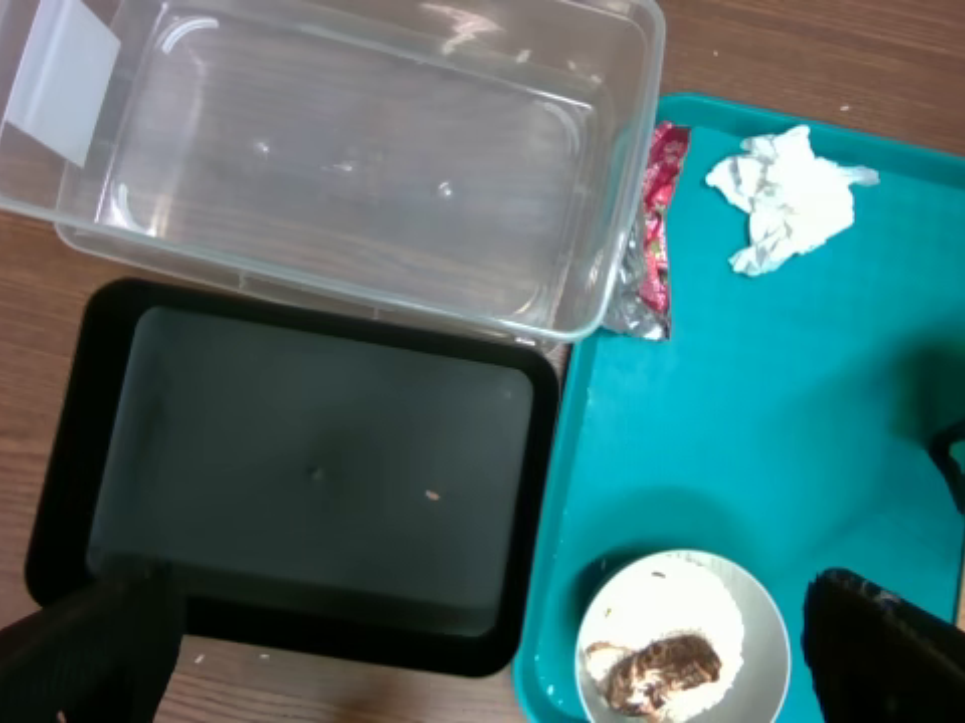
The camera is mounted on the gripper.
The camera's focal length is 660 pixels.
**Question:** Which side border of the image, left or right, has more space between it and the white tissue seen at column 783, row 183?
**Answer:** left

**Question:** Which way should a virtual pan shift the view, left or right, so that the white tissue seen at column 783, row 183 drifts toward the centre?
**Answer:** right

